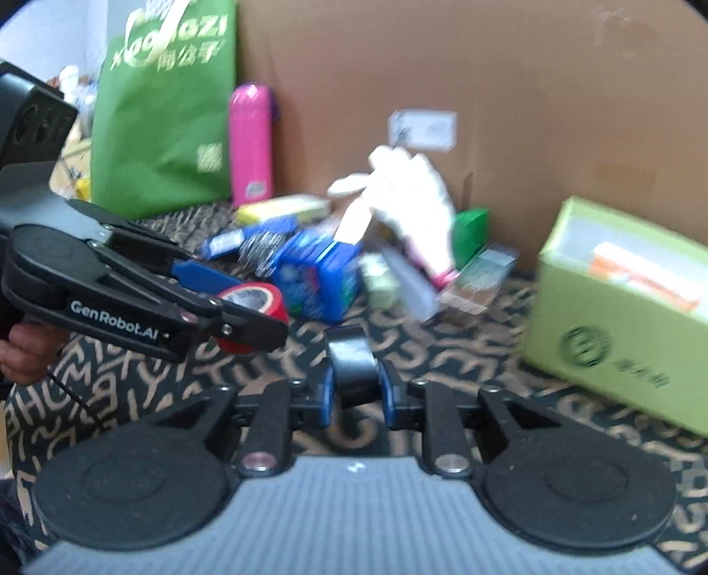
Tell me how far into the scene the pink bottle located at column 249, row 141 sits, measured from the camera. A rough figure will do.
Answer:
44cm
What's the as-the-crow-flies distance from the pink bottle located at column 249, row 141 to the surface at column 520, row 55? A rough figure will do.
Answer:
38cm
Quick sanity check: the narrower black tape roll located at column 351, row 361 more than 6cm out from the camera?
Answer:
yes
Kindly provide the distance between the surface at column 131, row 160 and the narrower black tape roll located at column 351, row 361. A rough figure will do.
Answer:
56cm
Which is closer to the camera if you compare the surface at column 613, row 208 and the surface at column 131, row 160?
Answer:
the surface at column 613, row 208
